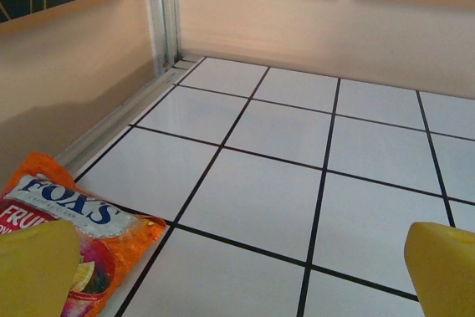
In this image, is the packet at 85,215 less than 0.06m from the tips of the fingers? (Y/N)
=> N
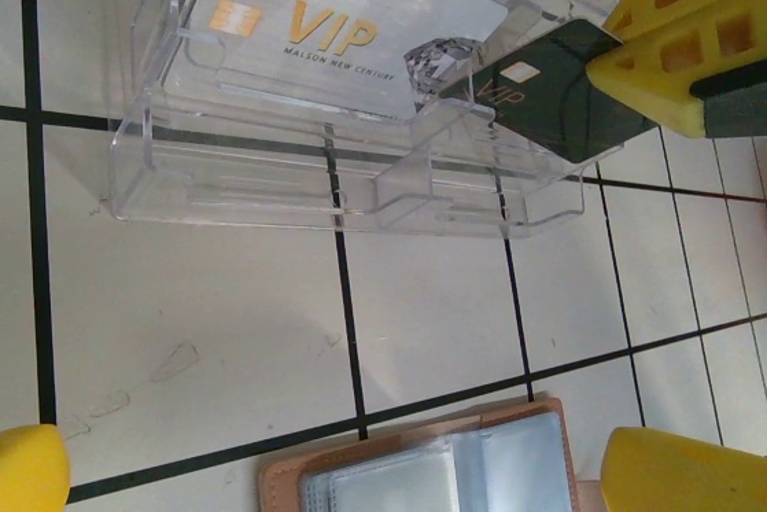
In this image, is the black card at 548,95 less than 0.12m from the tips of the fingers? (Y/N)
=> N
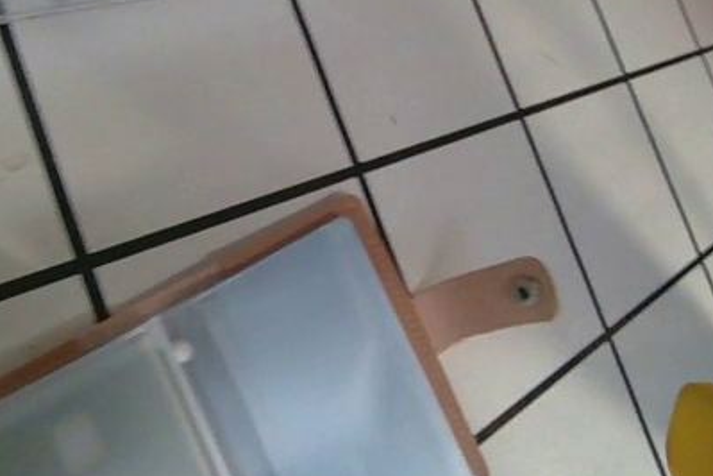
In this image, is the unfolded card holder at 329,333 less than 0.066m from the tips of the fingers? (Y/N)
=> N
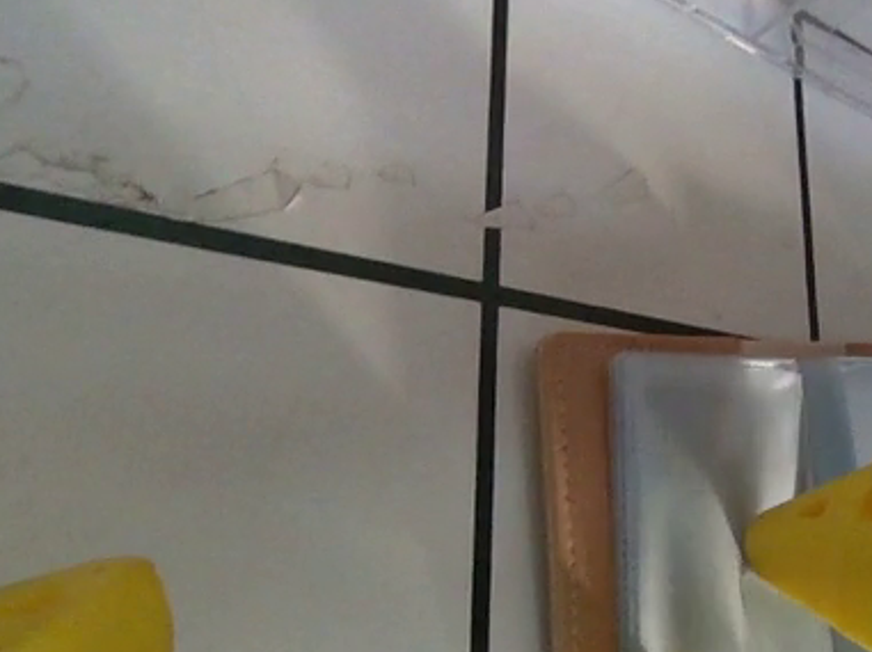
In this image, is the card holder at 575,591 less than 0.035m from the tips of the fingers? (Y/N)
=> N
